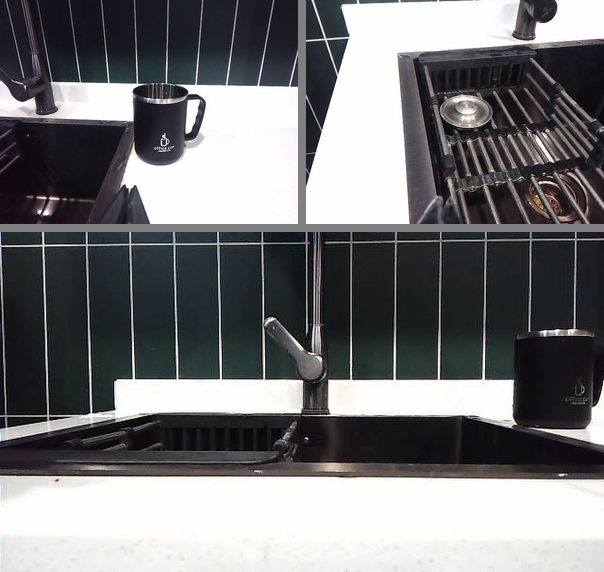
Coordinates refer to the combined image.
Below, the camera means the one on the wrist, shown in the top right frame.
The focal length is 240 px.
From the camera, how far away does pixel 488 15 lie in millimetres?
530

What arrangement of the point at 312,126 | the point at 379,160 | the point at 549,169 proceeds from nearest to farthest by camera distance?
the point at 379,160
the point at 549,169
the point at 312,126

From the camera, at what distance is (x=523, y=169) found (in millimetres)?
316

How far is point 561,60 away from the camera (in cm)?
47.8

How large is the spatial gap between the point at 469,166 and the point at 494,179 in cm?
4.4

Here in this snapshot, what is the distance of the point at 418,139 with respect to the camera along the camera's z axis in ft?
0.863

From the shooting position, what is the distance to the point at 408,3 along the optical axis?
0.490m

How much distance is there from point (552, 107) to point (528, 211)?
18.6cm

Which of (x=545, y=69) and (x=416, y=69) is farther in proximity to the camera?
(x=545, y=69)

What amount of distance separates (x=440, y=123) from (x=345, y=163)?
111mm

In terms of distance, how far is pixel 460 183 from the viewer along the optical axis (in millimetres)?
299

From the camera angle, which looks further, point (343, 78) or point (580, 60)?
point (580, 60)

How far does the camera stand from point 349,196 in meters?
0.213

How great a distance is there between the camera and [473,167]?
13.07 inches

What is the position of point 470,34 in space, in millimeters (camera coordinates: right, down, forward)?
(35, -168, 519)

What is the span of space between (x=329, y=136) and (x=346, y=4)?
312mm

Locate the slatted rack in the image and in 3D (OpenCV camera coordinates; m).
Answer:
(516, 142), at (0.094, 0.048, 0.367)

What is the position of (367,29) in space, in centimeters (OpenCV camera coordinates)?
(-17.6, -16.7, 49.8)
